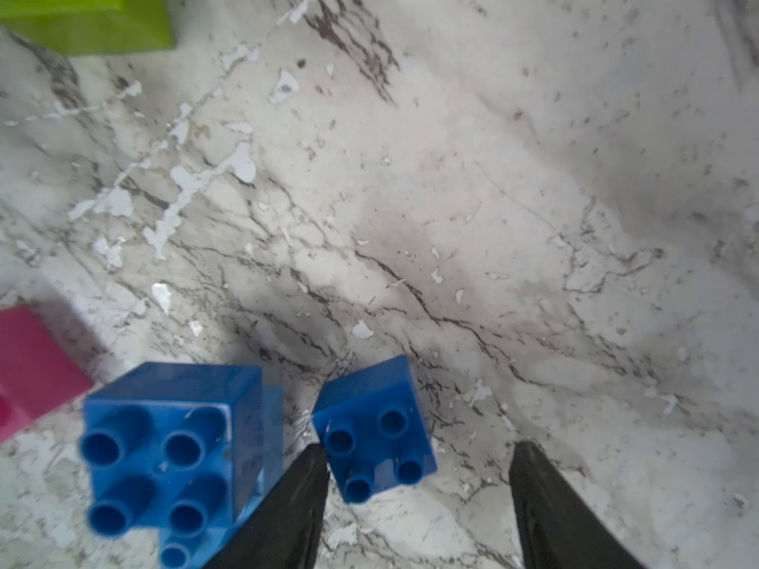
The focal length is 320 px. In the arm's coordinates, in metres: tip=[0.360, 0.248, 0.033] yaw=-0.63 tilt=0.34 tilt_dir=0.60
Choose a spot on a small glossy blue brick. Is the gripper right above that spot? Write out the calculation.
Small glossy blue brick: pixel (367, 417)
Going straight down, the gripper lands at: (413, 457)
Offset right in the picture ≈ -0.014 m
Offset up in the picture ≈ 0.012 m
Picture right, in the arm's axes = (cos(yaw), sin(yaw)) = (cos(-0.63), sin(-0.63)) = (0.808, -0.589)
Picture up, in the arm's axes = (-sin(yaw), cos(yaw)) = (0.589, 0.808)
Move = offset right × picture right + offset up × picture up = -0.014 × (0.808, -0.589) + 0.012 × (0.589, 0.808) = (-0.004, 0.018) m
Target = tip + move = (0.360, 0.248) + (-0.004, 0.018) = (0.356, 0.266) m
Distance to move = √((-0.004)² + 0.018²) = 0.018 m
Lined up (within 0.02 m)? 0.018 < 0.02, so yes
